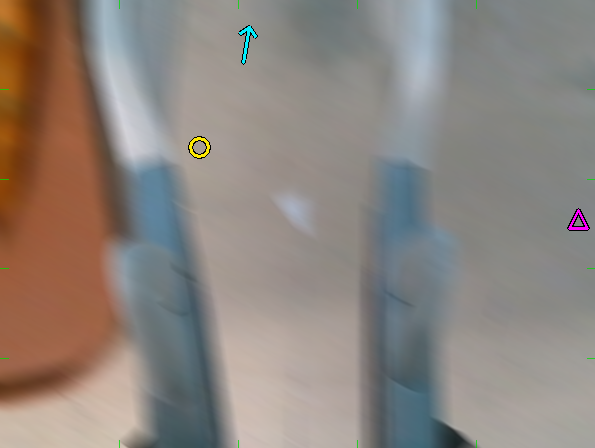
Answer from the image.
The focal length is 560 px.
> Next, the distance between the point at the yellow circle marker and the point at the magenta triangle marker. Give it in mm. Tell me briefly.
Looks like 132 mm.
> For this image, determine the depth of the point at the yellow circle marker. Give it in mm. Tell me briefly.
I'd estimate 206 mm.
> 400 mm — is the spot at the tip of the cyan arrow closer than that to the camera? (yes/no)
Yes
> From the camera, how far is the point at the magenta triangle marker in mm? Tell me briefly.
It's 182 mm away.
